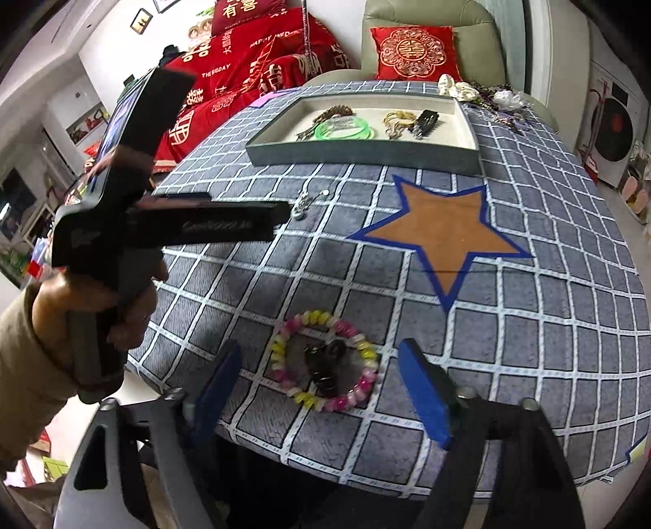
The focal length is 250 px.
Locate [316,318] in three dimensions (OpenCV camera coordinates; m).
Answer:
(-0.002, 0.027, 0.168)

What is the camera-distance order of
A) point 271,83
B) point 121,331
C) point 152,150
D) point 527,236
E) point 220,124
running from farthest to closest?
1. point 220,124
2. point 271,83
3. point 527,236
4. point 121,331
5. point 152,150

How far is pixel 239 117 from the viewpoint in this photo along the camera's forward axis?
0.495 metres

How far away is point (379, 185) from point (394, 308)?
0.139 m

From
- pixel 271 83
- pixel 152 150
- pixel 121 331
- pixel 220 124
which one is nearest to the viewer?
pixel 152 150

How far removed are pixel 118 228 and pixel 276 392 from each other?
0.135 metres

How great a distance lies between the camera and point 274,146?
0.919 feet

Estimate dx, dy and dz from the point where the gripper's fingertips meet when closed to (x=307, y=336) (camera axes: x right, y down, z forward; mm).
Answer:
(-9, 4, 40)

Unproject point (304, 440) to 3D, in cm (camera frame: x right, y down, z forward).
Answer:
(-0.8, 9.8, 12.9)

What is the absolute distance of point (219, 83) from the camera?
4.409 feet

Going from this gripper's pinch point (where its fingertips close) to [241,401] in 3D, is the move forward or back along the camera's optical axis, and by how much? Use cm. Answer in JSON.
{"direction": "forward", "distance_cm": 2.3}

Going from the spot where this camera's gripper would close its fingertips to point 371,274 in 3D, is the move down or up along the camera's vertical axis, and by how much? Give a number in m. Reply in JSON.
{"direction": "up", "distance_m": 0.039}

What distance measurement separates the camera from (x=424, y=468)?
104mm

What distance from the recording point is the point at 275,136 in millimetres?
347

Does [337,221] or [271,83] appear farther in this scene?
[271,83]

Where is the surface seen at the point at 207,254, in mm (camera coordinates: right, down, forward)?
(-114, -24, 239)

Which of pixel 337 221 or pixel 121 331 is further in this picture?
pixel 337 221

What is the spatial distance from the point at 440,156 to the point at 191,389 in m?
0.284

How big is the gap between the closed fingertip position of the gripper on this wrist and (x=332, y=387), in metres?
0.033

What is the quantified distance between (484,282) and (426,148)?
0.498ft

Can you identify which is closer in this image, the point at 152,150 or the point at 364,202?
the point at 152,150

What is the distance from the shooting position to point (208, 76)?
1.340 m

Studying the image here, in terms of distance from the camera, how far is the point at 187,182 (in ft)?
1.161

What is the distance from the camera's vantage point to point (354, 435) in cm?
12.7

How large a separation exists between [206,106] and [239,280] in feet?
4.974

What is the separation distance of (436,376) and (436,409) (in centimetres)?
1.3

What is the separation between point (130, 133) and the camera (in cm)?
7.8
